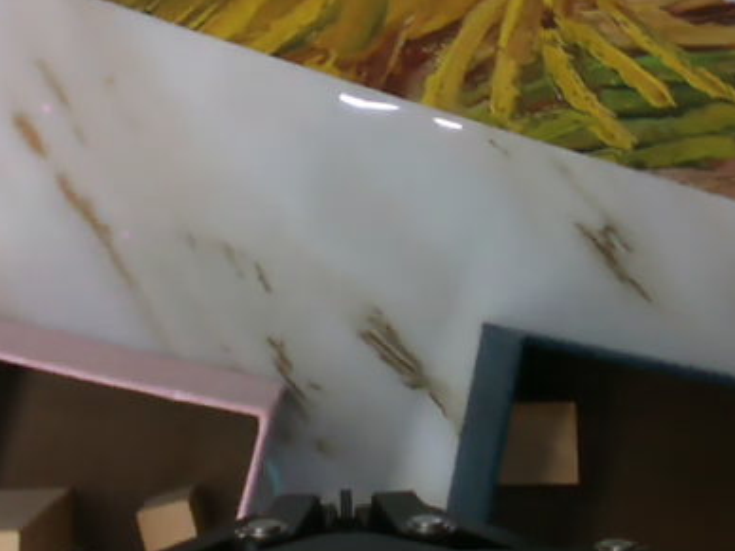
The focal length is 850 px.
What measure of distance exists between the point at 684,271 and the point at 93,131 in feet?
0.794

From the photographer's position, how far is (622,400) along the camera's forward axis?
1.129 feet

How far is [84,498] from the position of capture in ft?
1.100

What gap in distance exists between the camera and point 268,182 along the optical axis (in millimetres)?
339

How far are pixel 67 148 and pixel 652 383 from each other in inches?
9.85

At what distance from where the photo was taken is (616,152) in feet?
1.133

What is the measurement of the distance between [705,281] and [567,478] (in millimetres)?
102

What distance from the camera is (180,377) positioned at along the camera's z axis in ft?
0.957

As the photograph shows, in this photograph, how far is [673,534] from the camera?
0.345 metres

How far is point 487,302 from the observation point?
1.127 ft

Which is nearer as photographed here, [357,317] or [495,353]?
[495,353]

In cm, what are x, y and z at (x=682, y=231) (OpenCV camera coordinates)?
(12.7, -1.8, 34.6)

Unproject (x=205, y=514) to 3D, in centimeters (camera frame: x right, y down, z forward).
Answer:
(-6.4, 9.4, 33.6)

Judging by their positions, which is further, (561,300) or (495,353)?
(561,300)

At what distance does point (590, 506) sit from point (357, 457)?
0.312 feet

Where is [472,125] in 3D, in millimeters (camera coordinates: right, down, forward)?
(42, -60, 343)

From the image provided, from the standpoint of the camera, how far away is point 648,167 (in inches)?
13.62

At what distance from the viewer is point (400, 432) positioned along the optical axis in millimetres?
342

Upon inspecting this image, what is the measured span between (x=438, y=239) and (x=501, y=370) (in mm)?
71

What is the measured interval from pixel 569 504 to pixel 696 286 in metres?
0.101
